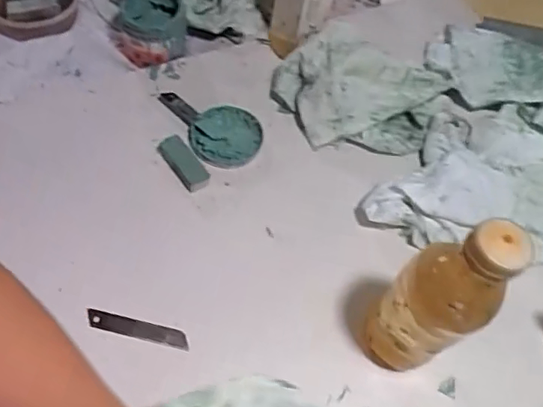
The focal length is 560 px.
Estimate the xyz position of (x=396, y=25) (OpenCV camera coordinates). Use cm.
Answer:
(17.7, -25.4, 80.1)

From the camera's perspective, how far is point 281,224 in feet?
1.977

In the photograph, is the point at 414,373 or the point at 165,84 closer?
the point at 414,373

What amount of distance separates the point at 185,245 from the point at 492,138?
1.176 feet

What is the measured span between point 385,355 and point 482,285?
144mm

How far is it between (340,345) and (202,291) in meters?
0.144

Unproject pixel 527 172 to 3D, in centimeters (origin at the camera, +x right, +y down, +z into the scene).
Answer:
(27.8, -3.4, 62.2)

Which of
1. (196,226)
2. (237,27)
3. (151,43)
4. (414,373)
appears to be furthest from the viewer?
(237,27)

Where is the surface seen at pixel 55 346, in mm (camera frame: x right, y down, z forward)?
(-136, 90, 342)

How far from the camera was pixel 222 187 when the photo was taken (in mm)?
614

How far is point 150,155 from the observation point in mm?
626

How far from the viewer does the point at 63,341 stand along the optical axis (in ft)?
1.139

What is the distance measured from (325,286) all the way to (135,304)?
0.190 m

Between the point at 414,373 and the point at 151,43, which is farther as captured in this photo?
the point at 151,43

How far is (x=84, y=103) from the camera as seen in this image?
659 millimetres

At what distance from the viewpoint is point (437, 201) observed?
581 millimetres

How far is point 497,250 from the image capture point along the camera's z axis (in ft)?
1.204

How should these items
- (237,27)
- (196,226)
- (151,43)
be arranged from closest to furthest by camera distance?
(196,226) < (151,43) < (237,27)

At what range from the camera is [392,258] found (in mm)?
589

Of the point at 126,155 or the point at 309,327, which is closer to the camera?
the point at 309,327

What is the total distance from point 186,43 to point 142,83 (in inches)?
3.74

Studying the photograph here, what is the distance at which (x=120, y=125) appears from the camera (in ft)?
2.109

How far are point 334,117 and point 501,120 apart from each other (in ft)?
0.626
